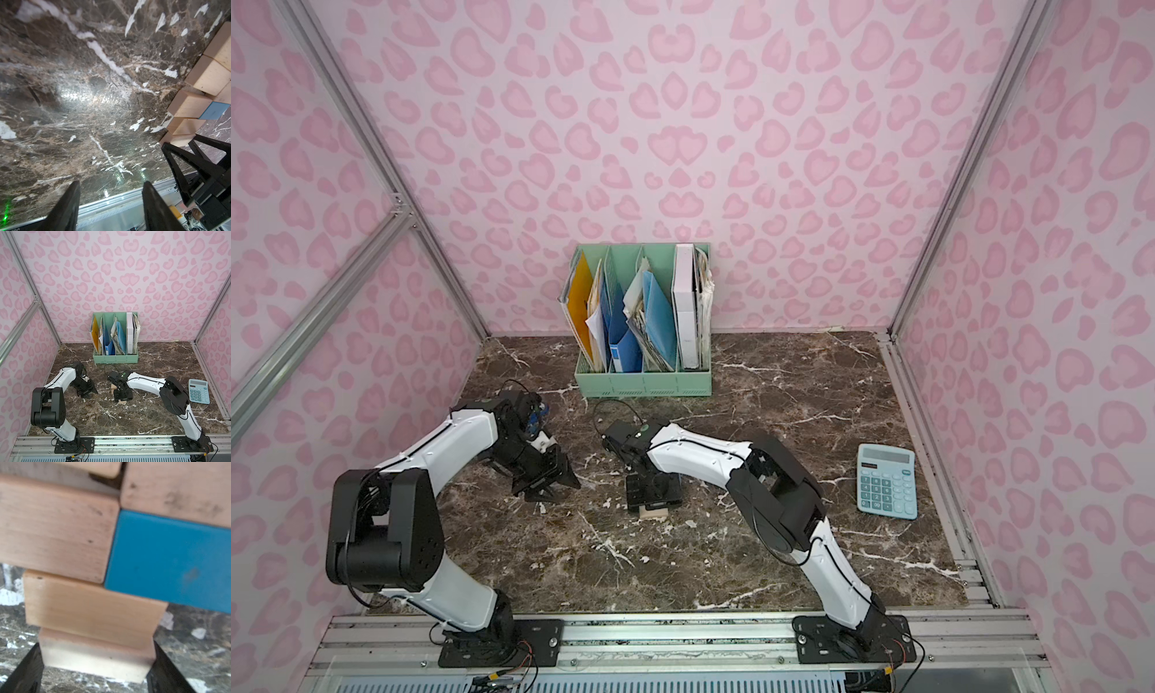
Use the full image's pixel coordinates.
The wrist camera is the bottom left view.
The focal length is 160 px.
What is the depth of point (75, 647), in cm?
8.0
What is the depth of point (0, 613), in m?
0.102
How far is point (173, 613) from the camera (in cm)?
8.6
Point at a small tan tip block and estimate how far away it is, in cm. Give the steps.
Location: (96, 661)
Opposite edges: (41, 650), (153, 661)
Apparent size = √((153 − 41)² + (661 − 650)²) = 113 px
Real size ≈ 5.8 cm
Depth = focal length × real size ÷ apparent size = 160 × 5.8 ÷ 113 = 8.2 cm
